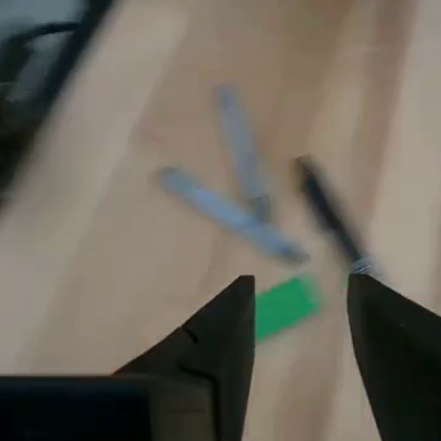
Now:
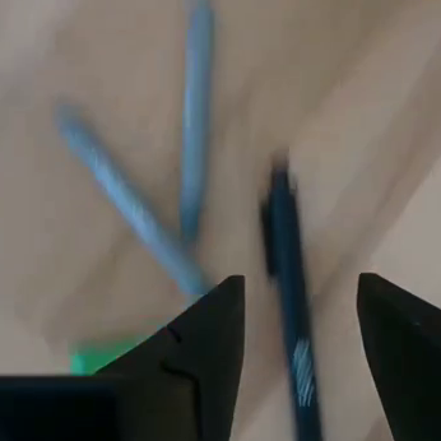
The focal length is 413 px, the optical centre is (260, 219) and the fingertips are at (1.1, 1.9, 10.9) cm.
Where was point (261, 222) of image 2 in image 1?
[306, 193]
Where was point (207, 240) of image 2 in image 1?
[275, 212]
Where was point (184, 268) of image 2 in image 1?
[268, 234]
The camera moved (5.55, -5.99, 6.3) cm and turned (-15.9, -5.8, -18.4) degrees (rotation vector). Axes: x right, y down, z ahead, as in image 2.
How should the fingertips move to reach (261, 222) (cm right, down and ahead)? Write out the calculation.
In image 1: (306, 193)
Lens distortion: small
Corrected for the turn = (306, 193) rotated by (15.9, 5.8, 18.4) degrees = (378, 98)
Shift in y = 98 − 222 = -124 px
Pixels from centre = 98 − 219 = -121 px
Depth = (focal length × move down − pixels from centre × move ahead) / shift = (413 × (-5.99) − (-121) × 6.3) / (-124) = (-2473.87 − (-762.3)) / (-124) = -1711.57 / (-124) = 13.8 cm
Right of the camera = (x − centre x) × depth / focal length = (261 − 260) × 13.8 / 413 = 0.0 cm
Down from the camera = (y − centre y) × depth / focal length = (222 − 219) × 13.8 / 413 = 0.1 cm
Offset = (right, down, depth) − fingertips = (0.0, 0.1, 13.8) − (1.1, 1.9, 10.9) = (-1.1, -1.8, 2.9) cm
Would the fingertips close on that exact spot? no
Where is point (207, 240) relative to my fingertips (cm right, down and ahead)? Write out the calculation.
In image 1: (275, 212)
Lens distortion: small
Corrected for the turn = (275, 212) rotated by (15.9, 5.8, 18.4) degrees = (339, 108)
Shift in x = 339 − 207 = 132 px
Pixels from centre = 339 − 260 = 79 px
Depth = (focal length × move right − pixels from centre × move ahead) / shift = (413 × 5.55 − 79 × 6.3) / 132 = (2292.15 − 497.7) / 132 = 1794.45 / 132 = 13.6 cm
Right of the camera = (x − centre x) × depth / focal length = (207 − 260) × 13.6 / 413 = -1.7 cm
Down from the camera = (y − centre y) × depth / focal length = (240 − 219) × 13.6 / 413 = 0.7 cm
Offset = (right, down, depth) − fingertips = (-1.7, 0.7, 13.6) − (1.1, 1.9, 10.9) = (-2.8, -1.2, 2.7) cm
Would the fingertips close on that exact spot? no
